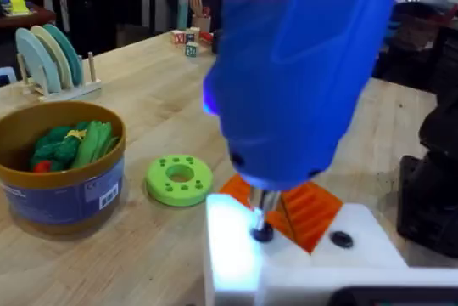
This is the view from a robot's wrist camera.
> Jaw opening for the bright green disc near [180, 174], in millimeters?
Around 85 mm, I'd say.
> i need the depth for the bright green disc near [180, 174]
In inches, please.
That's 16.8 in.
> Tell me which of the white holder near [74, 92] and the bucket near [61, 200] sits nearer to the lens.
Going with the bucket.
